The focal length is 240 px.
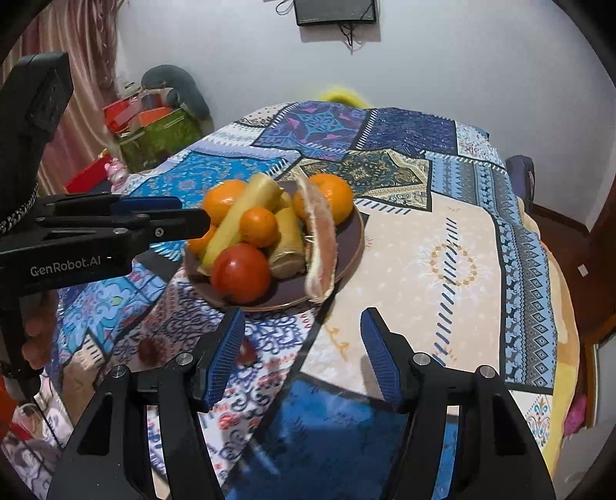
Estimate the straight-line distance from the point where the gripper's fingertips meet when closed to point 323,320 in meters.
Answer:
0.064

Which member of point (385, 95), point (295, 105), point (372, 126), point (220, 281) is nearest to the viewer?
point (220, 281)

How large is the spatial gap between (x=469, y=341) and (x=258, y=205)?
0.224 m

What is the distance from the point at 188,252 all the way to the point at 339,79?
1.247 metres

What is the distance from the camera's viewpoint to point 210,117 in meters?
1.370

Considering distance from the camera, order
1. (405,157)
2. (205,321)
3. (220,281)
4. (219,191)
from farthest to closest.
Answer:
(405,157) → (219,191) → (205,321) → (220,281)

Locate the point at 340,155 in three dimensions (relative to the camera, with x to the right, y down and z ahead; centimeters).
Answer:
(7.6, -18.8, 42.0)

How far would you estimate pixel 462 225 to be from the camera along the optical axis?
235mm

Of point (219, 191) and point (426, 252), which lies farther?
point (219, 191)

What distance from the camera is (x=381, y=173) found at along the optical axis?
354 millimetres

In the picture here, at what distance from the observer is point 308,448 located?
0.398ft

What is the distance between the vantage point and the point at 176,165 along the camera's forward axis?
453mm

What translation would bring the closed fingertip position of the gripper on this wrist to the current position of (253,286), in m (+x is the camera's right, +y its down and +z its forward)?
(-0.038, -0.012, 0.051)

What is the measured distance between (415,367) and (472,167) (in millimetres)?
427

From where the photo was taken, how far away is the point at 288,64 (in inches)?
39.61

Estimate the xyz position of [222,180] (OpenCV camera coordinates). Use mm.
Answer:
(-132, -125, 374)

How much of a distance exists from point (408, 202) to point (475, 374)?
10.07 inches

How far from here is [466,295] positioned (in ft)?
0.594

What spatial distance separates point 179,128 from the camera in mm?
1264

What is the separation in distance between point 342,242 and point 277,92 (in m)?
1.326

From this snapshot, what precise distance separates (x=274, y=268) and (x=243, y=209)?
0.061 meters

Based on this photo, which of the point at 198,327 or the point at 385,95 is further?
the point at 385,95

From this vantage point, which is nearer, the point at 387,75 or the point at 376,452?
the point at 376,452

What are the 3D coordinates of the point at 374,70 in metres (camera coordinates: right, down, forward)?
(0.376, -0.944, 0.907)

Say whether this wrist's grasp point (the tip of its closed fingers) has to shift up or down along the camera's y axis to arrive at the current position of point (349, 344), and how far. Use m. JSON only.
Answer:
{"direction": "down", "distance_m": 0.033}

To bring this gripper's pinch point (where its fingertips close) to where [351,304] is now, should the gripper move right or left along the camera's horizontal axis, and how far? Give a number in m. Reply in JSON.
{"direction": "right", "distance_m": 0.042}

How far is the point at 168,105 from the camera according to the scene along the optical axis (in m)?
1.146
